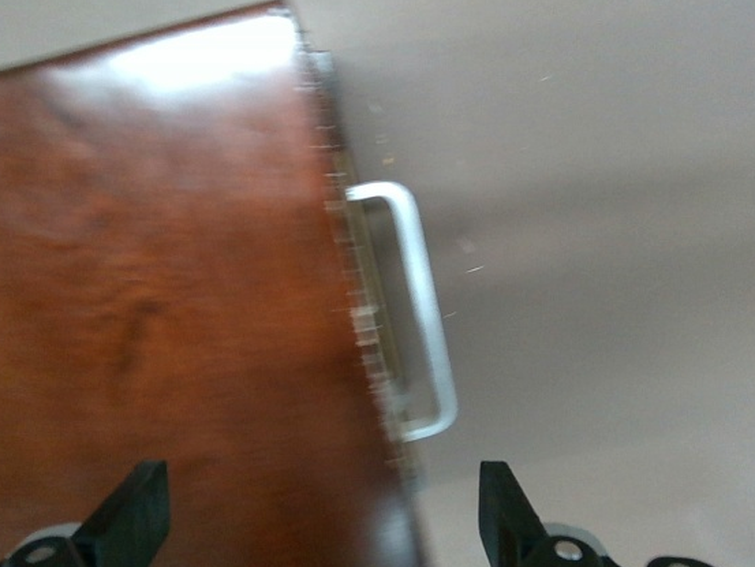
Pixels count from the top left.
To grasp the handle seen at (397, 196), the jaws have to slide right.
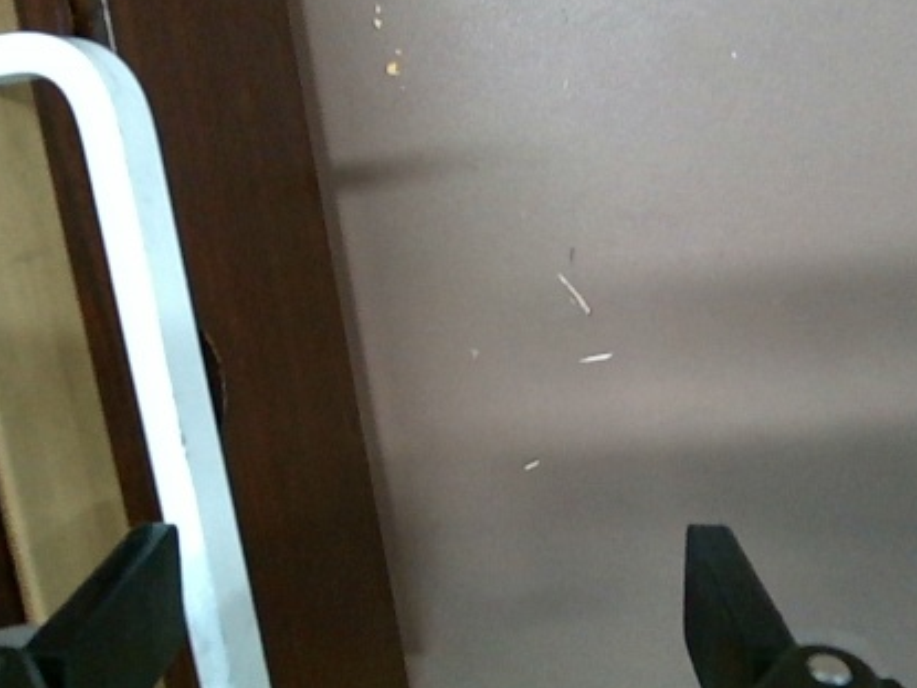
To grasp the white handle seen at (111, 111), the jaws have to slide left.
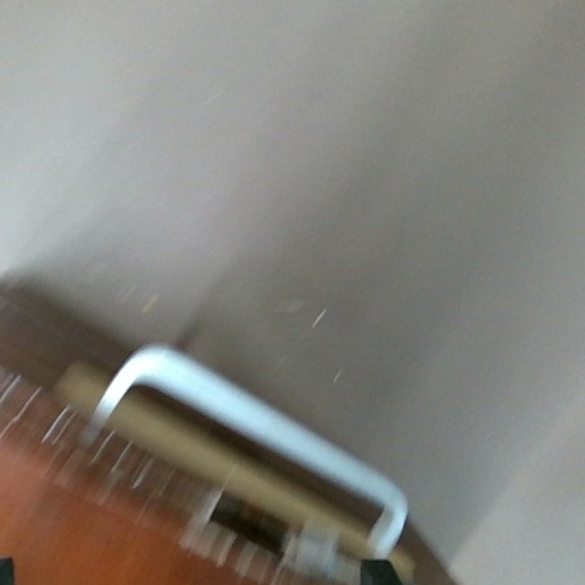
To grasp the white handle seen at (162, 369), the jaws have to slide left.
